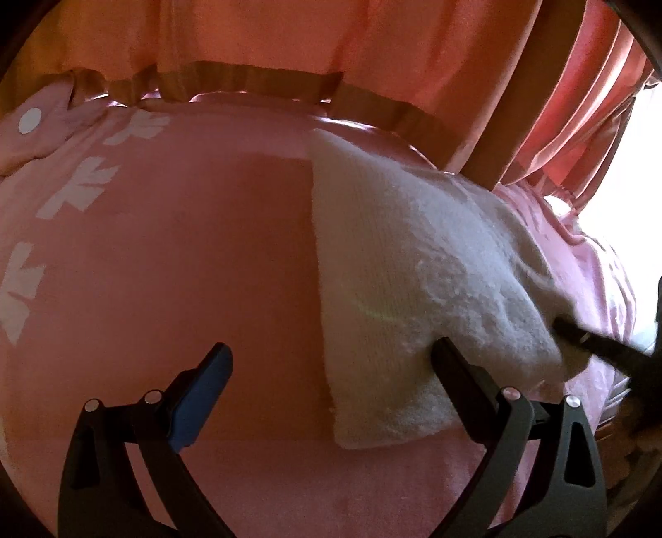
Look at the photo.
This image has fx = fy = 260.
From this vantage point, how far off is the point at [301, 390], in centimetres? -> 14.1 cm
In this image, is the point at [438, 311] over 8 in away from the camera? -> No
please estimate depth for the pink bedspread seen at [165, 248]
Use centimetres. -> 16.5 cm
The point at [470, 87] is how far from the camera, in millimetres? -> 279 mm
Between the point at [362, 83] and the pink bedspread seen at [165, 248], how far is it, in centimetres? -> 37.0 cm
